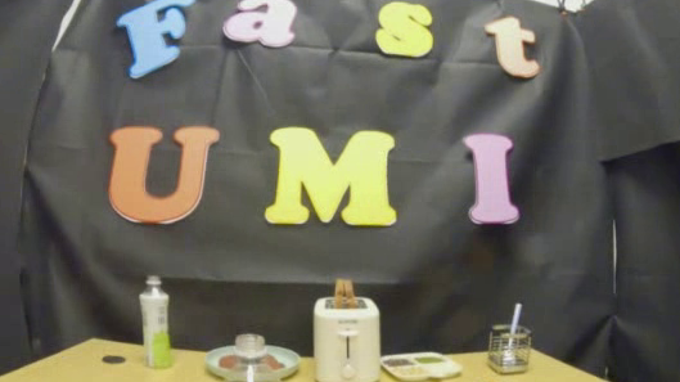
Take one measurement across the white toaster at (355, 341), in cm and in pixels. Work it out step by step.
Actual span ~ 12.4 cm
Endpoints: (314, 341), (379, 341)
Apparent span = 379 - 314 = 65 px
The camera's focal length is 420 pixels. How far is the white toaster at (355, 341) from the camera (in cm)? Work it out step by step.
Depth = focal length * actual span / apparent span = 420 * 12.4 / 65 = 80.1 cm
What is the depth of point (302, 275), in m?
1.02
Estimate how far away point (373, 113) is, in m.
1.12
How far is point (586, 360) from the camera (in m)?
1.13
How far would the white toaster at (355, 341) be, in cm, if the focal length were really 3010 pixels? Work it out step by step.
Depth = focal length * actual span / apparent span = 3010 * 12.4 / 65 = 574.2 cm
